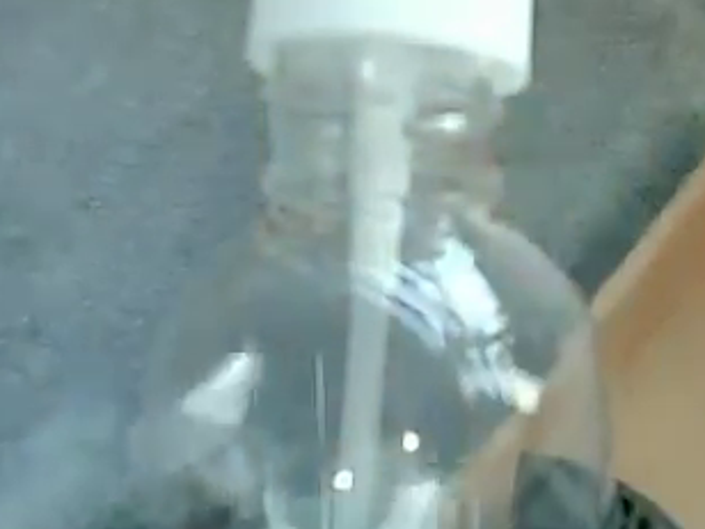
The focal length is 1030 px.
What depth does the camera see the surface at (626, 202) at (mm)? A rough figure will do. ~314mm.
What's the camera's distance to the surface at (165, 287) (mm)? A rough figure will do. ~317mm.
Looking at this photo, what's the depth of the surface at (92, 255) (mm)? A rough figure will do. ~328mm.
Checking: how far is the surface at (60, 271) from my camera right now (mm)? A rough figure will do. ~326mm.
